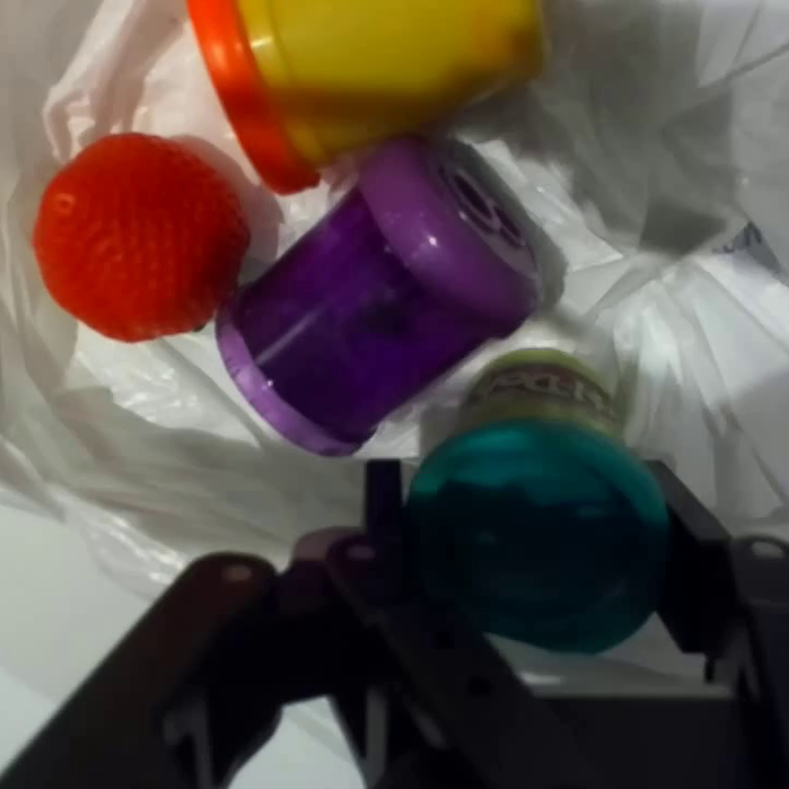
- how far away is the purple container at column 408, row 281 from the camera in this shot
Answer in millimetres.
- 154 mm
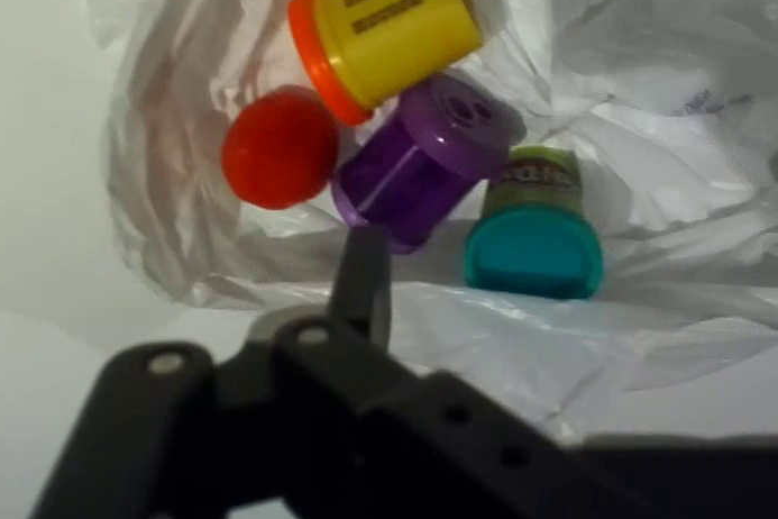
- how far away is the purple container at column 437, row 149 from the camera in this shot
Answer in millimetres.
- 288 mm
